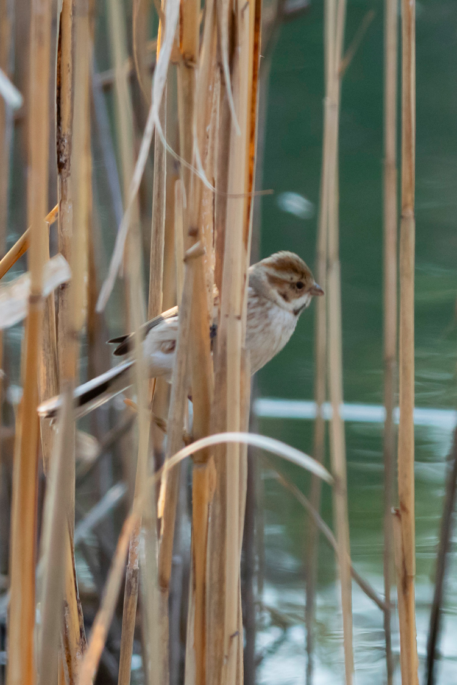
What does the dried reed stalk @ x=328, y=536 measure across? Report lengths in cm. Tell me briefly.
Answer: About 0.4 cm across.
Please tell me the depth of the dried reed stalk @ x=328, y=536 as seen from the camera. Report lengths in cm. Answer in a sentence.
Answer: It's 52.0 cm away.
Can you measure the dried reed leaf @ x=255, y=443 to the dried reed stalk @ x=328, y=536? Report lengths in cm. Answer in a sentence.
Answer: My estimate is 7.8 cm.
